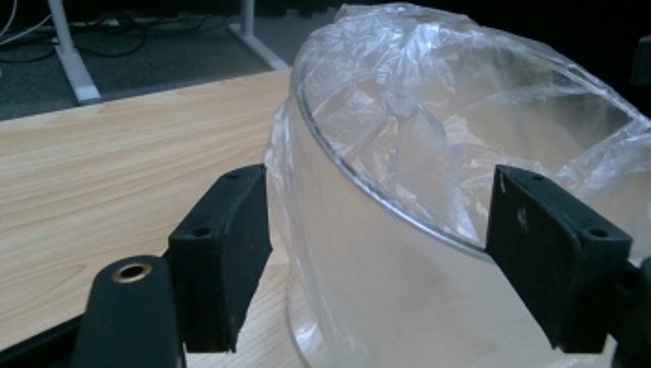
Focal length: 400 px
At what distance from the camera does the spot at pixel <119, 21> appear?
That's 179.3 centimeters.
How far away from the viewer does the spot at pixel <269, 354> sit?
23.6 centimeters.
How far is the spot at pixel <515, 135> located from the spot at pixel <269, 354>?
About 18.2 centimeters, straight-line.
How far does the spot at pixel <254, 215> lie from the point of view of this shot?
Close to 9.2 centimeters.
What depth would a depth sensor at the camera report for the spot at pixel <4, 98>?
About 132.7 centimeters.
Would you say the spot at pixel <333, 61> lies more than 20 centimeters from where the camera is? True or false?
False.
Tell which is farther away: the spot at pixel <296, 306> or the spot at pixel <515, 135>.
The more distant is the spot at pixel <296, 306>.
